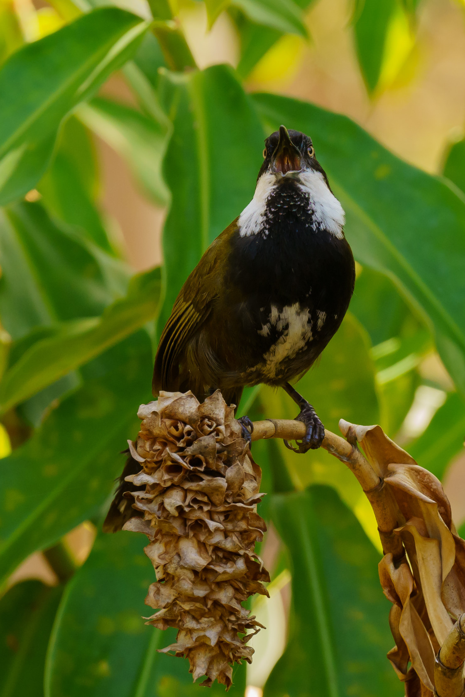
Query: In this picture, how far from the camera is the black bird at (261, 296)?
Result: 52.3cm from the camera.
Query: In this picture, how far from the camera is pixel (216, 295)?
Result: 55.7cm from the camera.
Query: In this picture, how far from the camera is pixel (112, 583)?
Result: 66.9cm from the camera.
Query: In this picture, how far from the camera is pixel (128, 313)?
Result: 70.4cm from the camera.
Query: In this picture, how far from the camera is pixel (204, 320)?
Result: 57.5cm from the camera.
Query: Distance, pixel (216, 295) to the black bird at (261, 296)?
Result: I get 4.0cm.
